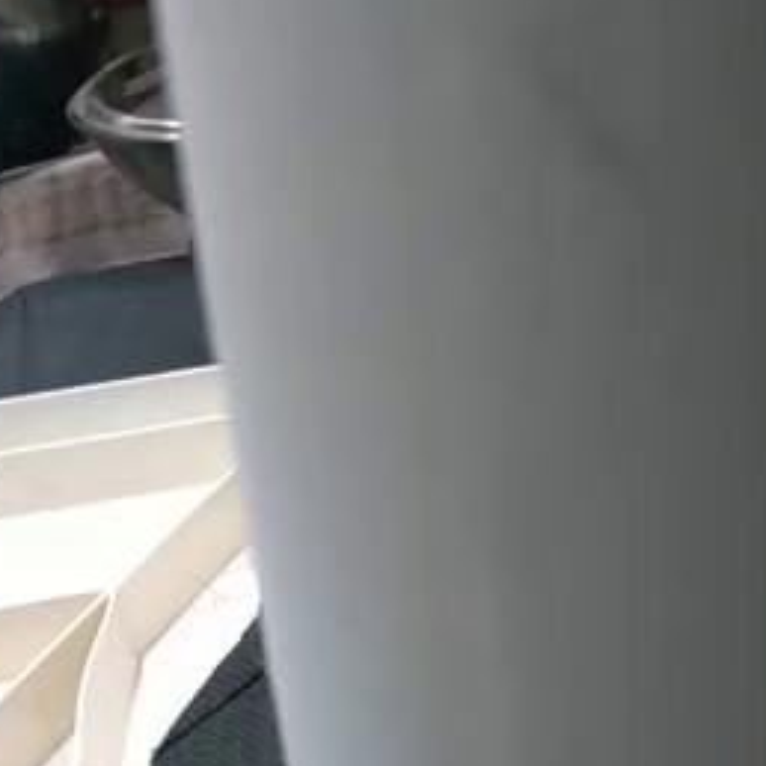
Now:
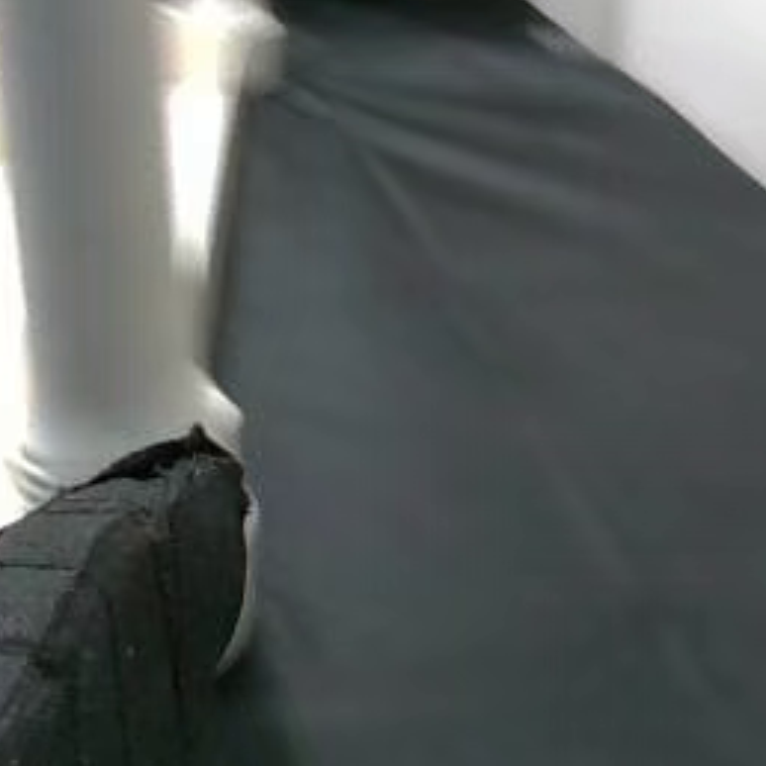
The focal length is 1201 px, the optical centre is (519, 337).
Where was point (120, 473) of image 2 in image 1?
on the gripper
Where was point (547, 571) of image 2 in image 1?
out of view
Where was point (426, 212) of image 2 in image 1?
hidden
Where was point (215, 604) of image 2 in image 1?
on the gripper
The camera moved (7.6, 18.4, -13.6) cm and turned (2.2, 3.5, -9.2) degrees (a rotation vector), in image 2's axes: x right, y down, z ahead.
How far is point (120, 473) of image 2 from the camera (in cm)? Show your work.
Match in image 1: it moves with the camera, so can't triangulate
Depth ≈ 9.4 cm
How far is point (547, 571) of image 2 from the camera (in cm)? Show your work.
Match in image 1: out of view, so can't triangulate
Depth ≈ 32.7 cm
